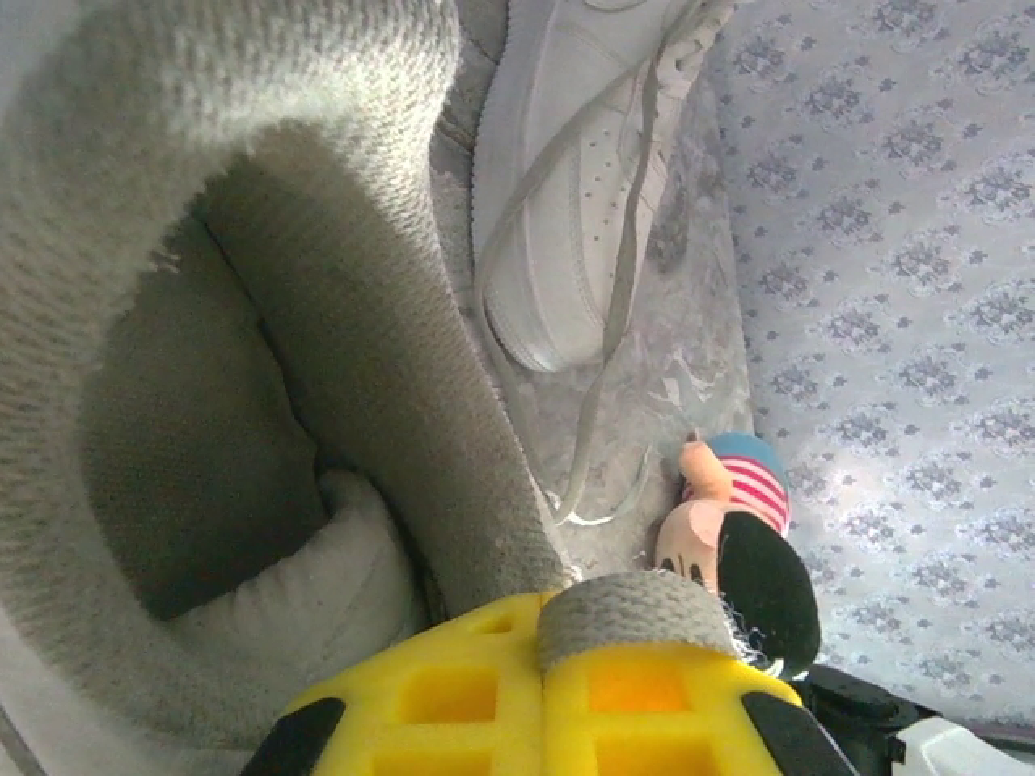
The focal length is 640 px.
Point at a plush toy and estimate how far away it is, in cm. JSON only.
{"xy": [723, 537], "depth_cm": 36.2}
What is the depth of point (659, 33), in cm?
24.8
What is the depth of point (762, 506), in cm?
41.8
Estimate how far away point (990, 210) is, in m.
0.587
